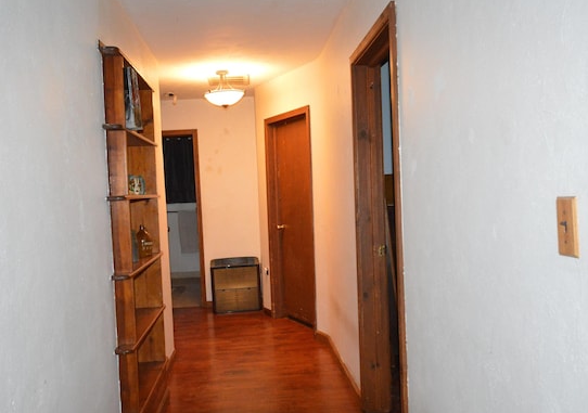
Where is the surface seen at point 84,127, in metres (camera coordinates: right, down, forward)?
(-0.85, -0.32, 2.17)

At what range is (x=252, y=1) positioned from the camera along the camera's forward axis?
3078mm

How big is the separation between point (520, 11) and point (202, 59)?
3443 mm

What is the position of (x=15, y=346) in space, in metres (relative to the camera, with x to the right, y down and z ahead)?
(-0.72, 0.36, 1.39)

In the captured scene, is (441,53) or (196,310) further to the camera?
(196,310)

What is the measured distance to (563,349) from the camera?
1011mm

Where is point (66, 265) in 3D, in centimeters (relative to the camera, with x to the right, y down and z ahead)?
(-79, 20, 186)

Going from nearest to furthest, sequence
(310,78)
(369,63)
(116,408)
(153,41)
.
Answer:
(116,408) < (369,63) < (153,41) < (310,78)

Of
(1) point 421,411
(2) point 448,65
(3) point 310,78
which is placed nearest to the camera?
(2) point 448,65

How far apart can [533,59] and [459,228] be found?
59cm

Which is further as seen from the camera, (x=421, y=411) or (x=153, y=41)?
(x=153, y=41)

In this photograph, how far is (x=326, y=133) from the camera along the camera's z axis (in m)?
4.04

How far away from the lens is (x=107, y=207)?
8.14 feet

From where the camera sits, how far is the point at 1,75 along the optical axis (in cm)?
137

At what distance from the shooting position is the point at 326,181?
4136 millimetres

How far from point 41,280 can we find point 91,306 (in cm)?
57

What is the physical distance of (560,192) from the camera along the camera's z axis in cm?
100

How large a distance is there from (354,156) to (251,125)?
319 centimetres

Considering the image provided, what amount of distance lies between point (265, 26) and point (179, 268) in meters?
5.48

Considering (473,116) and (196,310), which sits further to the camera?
(196,310)

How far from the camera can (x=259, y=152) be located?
583 cm

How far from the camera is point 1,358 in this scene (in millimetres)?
1300

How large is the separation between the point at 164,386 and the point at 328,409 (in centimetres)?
102
